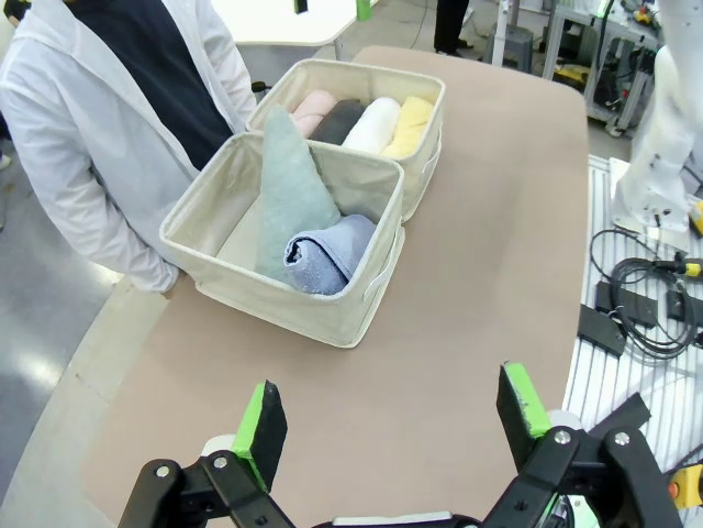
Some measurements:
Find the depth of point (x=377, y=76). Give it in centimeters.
~65.0 centimeters
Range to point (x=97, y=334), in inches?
~60.1 inches
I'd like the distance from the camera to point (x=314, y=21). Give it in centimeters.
~110.8 centimeters
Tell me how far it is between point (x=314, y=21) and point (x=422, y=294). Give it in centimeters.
~101.5 centimeters
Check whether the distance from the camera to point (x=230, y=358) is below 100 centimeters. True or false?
true
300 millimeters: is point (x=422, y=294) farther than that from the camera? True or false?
true
